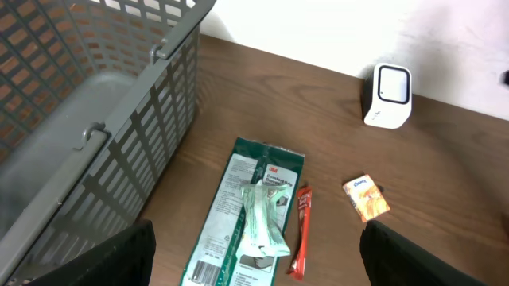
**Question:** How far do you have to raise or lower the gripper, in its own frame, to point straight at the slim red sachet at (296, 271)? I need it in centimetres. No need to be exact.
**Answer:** 28 centimetres down

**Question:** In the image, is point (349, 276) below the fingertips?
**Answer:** yes

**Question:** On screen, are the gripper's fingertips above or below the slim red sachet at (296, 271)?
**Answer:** above

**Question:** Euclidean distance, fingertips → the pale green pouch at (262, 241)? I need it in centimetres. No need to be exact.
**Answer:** approx. 32 centimetres

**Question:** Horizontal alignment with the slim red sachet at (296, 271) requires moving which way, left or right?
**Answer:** right

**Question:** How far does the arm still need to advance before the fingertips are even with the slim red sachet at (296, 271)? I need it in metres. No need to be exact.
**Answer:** approx. 0.20 metres

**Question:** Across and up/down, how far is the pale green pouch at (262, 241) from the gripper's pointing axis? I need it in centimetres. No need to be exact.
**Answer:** 1 centimetre to the right / 23 centimetres down

